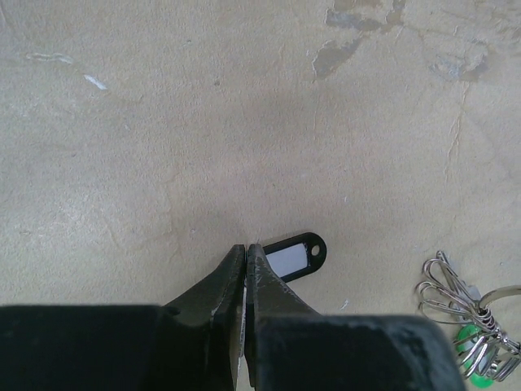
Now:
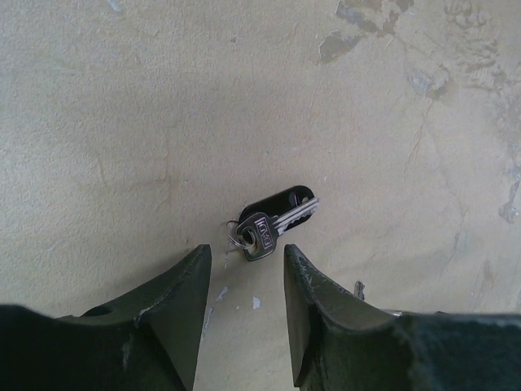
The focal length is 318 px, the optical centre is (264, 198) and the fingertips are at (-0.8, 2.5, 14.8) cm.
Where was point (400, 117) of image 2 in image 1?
[429, 112]
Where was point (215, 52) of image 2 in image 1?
[200, 100]
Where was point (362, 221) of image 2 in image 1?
[401, 237]
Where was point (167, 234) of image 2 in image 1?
[183, 283]
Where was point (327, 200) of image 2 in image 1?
[352, 221]
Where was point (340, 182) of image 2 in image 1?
[365, 199]
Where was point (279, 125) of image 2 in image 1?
[282, 155]
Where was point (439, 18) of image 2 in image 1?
out of view
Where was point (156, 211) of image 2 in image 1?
[169, 263]
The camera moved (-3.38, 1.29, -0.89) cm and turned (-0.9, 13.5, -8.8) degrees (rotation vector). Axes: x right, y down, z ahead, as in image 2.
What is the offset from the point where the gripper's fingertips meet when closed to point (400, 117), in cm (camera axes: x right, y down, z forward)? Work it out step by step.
Same point in image 1: (429, 112)
Lens distortion: small
Without the rotation = (429, 112) rotated by (0.9, -13.5, 8.8) degrees = (354, 133)
Disparity in x = 354 - 400 = -46 px
Pixels from centre = 354 - 264 = 90 px
Depth = (focal length * move right - pixels from centre * move ahead) / disparity = (318 * (-3.38) - 90 * (-0.89)) / (-46) = (-1074.84 - (-80.1)) / (-46) = -994.74 / (-46) = 21.6 cm
Right of the camera = (x - centre x) * depth / focal length = (400 - 264) * 21.6 / 318 = 9.2 cm
Down from the camera = (y - centre y) * depth / focal length = (117 - 198) * 21.6 / 318 = -5.5 cm
From the fingertips = (right, down, depth) - fingertips = (9.2, -5.5, 21.6) - (-0.8, 2.5, 14.8) = (10.0, -8.0, 6.8) cm
If I closed now, would that point be between the fingertips? no
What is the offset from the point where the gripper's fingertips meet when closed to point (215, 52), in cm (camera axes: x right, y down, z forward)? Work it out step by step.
Same point in image 1: (200, 100)
Lens distortion: small
Without the rotation = (200, 100) rotated by (0.9, -13.5, 8.8) degrees = (134, 72)
Disparity in x = 134 - 215 = -81 px
Pixels from centre = 134 - 264 = -130 px
Depth = (focal length * move right - pixels from centre * move ahead) / disparity = (318 * (-3.38) - (-130) * (-0.89)) / (-81) = (-1074.84 - 115.7) / (-81) = -1190.54 / (-81) = 14.7 cm
Right of the camera = (x - centre x) * depth / focal length = (215 - 264) * 14.7 / 318 = -2.3 cm
Down from the camera = (y - centre y) * depth / focal length = (52 - 198) * 14.7 / 318 = -6.7 cm
From the fingertips = (right, down, depth) - fingertips = (-2.3, -6.7, 14.7) - (-0.8, 2.5, 14.8) = (-1.5, -9.2, -0.1) cm
If I closed now, would that point be between the fingertips? no
